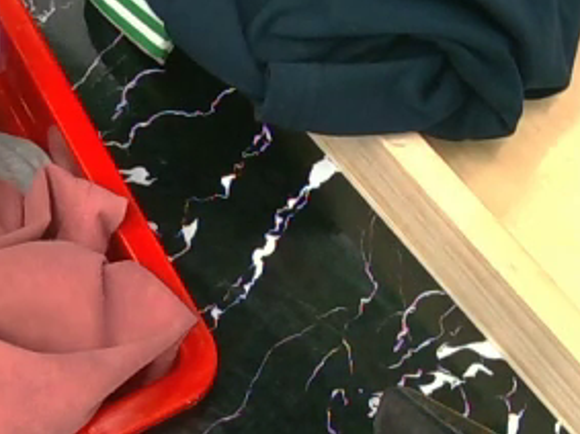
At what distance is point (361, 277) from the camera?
415 mm

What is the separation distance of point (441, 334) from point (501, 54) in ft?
0.438

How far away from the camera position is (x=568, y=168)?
448mm

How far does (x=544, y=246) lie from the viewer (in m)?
0.429

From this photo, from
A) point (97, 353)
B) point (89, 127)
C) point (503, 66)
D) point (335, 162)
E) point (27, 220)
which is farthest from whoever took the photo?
point (335, 162)

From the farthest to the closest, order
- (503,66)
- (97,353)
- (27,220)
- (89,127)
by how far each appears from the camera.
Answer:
1. (503,66)
2. (89,127)
3. (27,220)
4. (97,353)

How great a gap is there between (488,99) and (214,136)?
0.138m

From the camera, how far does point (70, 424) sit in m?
0.267

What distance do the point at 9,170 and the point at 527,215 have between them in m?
0.260

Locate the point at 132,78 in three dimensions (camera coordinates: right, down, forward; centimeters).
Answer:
(-8.7, -7.6, 44.3)

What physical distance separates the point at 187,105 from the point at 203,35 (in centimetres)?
9.1

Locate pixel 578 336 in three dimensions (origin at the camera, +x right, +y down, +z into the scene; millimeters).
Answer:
(122, 52, 362)

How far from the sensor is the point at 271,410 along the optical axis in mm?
383

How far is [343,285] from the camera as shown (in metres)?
0.413

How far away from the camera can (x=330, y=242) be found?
16.57 inches

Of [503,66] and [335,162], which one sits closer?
[503,66]

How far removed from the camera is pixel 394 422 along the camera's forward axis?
14.2 cm

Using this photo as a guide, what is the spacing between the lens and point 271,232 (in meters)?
0.419

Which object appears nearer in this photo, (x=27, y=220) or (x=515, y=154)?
(x=27, y=220)

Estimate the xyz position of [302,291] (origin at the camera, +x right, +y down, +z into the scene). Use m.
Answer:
(0.005, 0.038, 0.408)

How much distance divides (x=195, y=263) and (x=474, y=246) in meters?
0.132

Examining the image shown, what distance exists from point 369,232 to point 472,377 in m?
0.088

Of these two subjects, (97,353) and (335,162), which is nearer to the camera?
(97,353)
